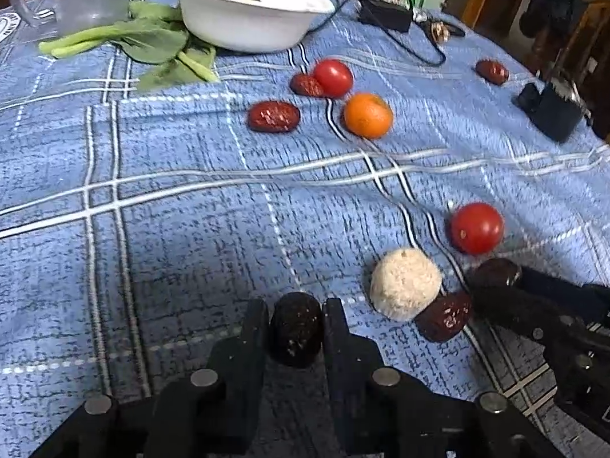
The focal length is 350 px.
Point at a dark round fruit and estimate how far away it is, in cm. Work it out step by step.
Position in the image: (295, 328)
Edge pixels: (295, 368), (298, 291)
Size in the image = √((298 − 295)² + (368 − 291)²) = 77 px
True size ≈ 2.7 cm
Distance from the camera = focal length × true size / size in the image = 350 × 2.7 / 77 = 12.3 cm
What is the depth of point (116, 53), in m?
0.255
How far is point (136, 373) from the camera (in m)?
0.112
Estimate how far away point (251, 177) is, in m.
0.184
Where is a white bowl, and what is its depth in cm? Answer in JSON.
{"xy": [248, 15], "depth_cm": 23.3}
